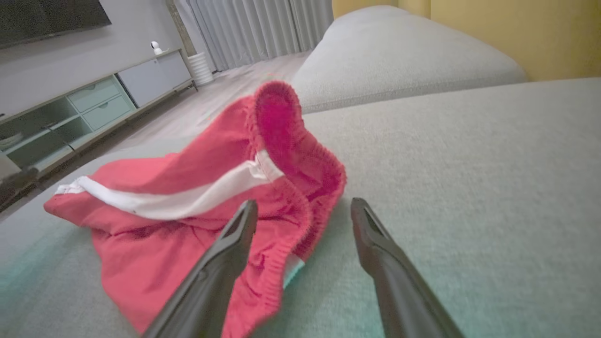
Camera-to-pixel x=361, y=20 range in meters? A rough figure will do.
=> 1.3
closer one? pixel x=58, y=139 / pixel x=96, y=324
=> pixel x=96, y=324
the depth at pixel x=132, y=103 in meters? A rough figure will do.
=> 2.0
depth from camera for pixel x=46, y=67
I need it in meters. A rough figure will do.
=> 1.7
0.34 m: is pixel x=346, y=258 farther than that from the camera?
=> no
